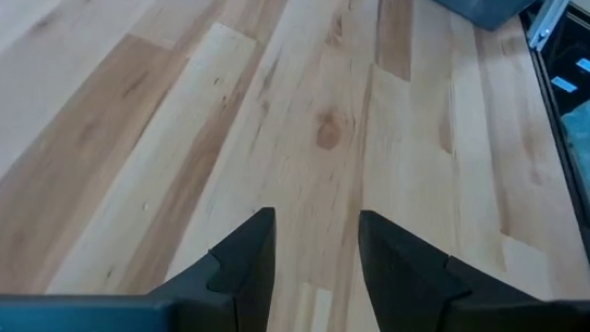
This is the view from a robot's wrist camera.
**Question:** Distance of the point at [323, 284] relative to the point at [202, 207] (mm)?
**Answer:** 81

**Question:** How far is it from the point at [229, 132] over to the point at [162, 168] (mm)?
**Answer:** 49

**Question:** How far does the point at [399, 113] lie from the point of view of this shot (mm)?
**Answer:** 298

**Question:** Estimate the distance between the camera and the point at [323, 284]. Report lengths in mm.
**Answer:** 198

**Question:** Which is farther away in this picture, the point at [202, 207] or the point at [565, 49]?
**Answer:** point at [565, 49]

